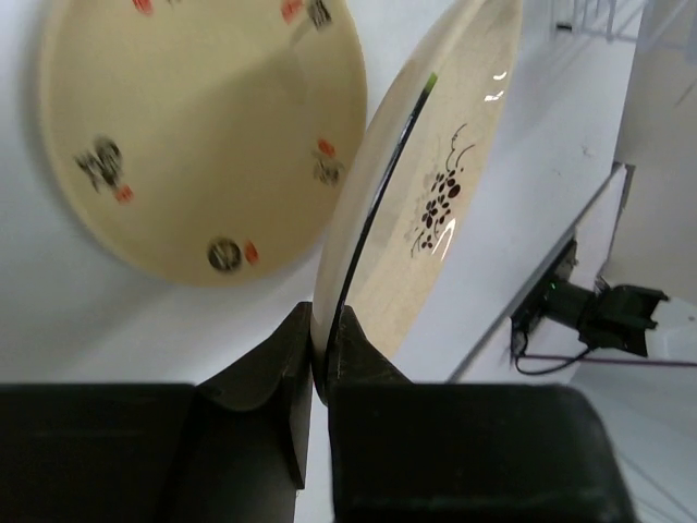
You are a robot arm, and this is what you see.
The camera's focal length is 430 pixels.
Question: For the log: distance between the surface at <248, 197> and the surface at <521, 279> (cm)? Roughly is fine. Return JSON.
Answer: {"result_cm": 45}

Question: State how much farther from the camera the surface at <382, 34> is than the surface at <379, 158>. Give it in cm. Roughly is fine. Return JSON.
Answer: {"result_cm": 14}

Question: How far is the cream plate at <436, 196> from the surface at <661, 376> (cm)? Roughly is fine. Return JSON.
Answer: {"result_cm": 113}

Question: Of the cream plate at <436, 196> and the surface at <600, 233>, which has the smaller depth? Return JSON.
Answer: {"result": "cream plate at <436, 196>"}

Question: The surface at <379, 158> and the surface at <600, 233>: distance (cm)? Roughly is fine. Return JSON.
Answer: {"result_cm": 81}

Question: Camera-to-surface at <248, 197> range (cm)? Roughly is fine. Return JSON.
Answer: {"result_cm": 22}

